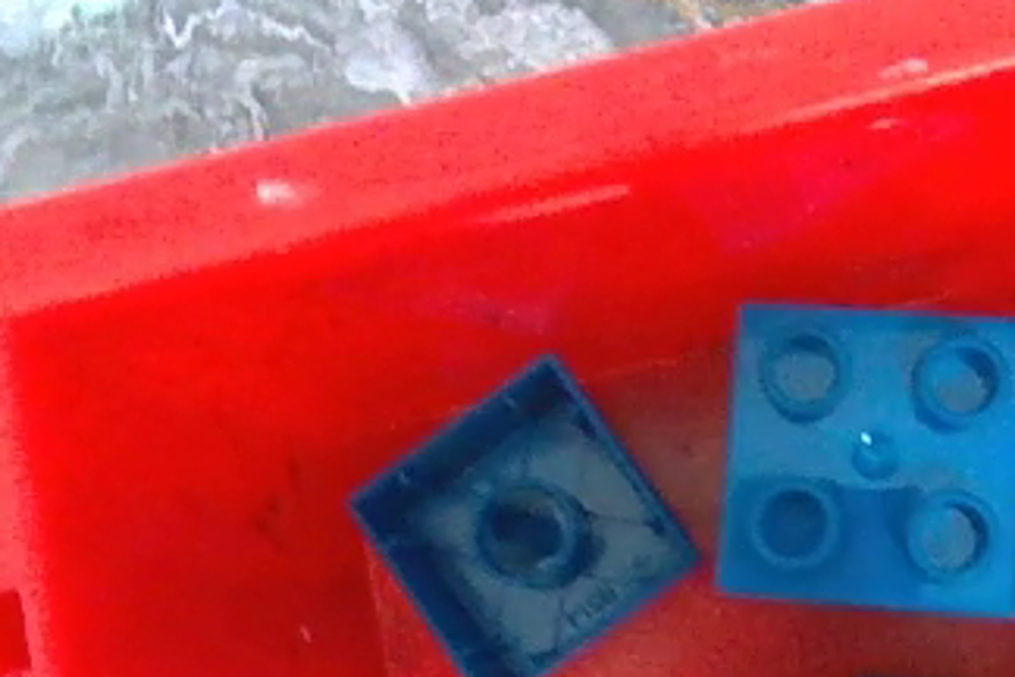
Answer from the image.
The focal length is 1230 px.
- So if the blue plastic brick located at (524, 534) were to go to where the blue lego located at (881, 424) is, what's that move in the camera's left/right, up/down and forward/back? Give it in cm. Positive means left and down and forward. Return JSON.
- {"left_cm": -4.0, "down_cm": -1.3, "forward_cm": -2.6}
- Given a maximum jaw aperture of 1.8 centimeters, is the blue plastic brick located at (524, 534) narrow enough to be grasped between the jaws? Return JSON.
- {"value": false}
